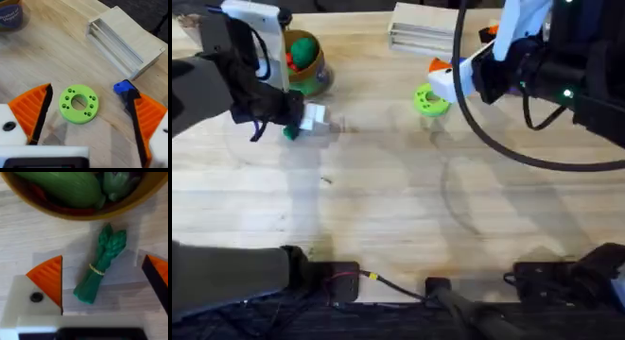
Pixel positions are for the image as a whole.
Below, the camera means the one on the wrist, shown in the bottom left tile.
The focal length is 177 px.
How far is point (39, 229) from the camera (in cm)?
22.6
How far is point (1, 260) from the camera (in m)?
0.238
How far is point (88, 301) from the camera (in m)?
0.212
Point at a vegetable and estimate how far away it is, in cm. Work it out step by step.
Location: (99, 264)
Edges: (84, 301), (116, 232)
Size in pixels = √((116 − 84)² + (301 − 232)²) = 76 px
Physical size ≈ 8.9 cm
Distance from the camera = focal length × physical size / size in pixels = 177 × 8.9 / 76 = 20.7 cm
